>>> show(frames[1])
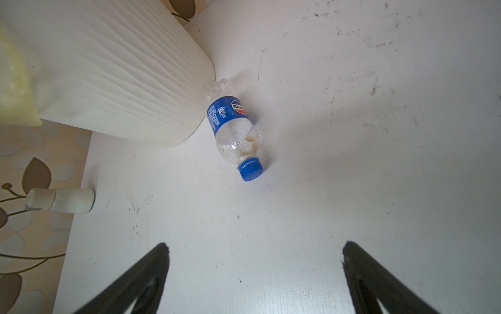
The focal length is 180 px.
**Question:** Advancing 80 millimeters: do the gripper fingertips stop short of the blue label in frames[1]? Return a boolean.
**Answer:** True

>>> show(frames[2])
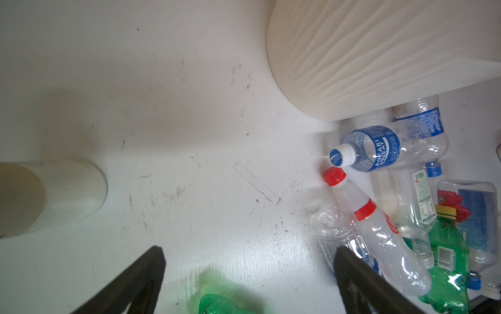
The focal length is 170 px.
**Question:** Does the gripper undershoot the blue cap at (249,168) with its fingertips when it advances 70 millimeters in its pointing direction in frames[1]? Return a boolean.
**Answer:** True

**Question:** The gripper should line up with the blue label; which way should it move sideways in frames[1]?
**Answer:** Left.

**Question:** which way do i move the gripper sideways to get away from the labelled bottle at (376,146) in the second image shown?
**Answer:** Left.

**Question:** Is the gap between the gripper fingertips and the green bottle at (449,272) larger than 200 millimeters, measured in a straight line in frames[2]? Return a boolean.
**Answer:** True

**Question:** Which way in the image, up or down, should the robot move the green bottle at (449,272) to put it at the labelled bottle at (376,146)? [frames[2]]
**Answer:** Up.

